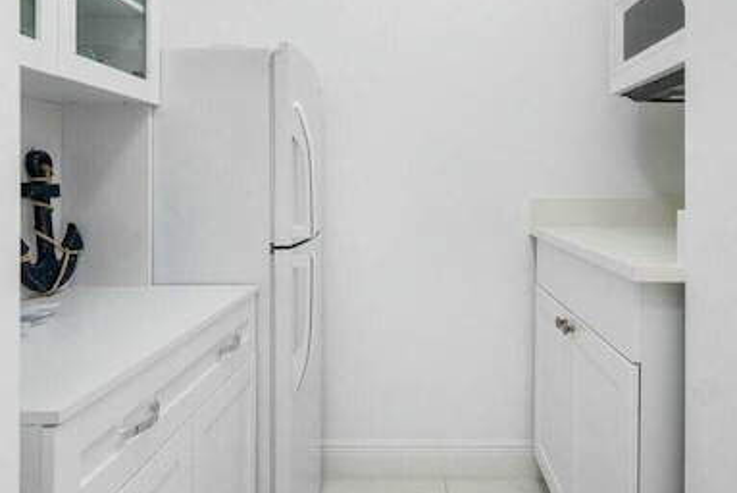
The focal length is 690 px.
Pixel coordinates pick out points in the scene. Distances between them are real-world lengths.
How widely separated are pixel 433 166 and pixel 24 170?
1.45 meters

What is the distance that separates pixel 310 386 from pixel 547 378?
81 cm

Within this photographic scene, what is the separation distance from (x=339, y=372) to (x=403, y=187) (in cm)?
75

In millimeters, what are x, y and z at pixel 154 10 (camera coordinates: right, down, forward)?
(-614, -677, 1939)

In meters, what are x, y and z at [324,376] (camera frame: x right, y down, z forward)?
(-0.17, 0.49, 2.69)

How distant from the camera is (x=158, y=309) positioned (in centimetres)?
160

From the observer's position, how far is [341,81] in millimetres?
2622

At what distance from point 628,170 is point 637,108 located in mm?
232

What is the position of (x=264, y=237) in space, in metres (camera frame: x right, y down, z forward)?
(-0.29, -0.03, 1.90)

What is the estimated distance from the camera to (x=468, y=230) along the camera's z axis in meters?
2.66

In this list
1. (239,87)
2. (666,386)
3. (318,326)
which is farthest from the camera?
(318,326)

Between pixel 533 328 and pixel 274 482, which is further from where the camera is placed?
pixel 533 328

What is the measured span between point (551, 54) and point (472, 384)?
4.23 ft

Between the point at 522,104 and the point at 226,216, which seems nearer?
the point at 226,216

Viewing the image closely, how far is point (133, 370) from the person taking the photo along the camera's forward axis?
43.2 inches

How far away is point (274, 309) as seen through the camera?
75.0 inches

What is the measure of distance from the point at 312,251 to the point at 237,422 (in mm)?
705

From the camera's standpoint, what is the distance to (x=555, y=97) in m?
2.61

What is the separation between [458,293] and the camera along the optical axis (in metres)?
2.68

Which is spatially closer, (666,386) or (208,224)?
(666,386)

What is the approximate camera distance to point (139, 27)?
1.87 metres

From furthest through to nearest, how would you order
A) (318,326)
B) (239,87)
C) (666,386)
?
(318,326)
(239,87)
(666,386)

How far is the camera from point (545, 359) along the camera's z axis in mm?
2463
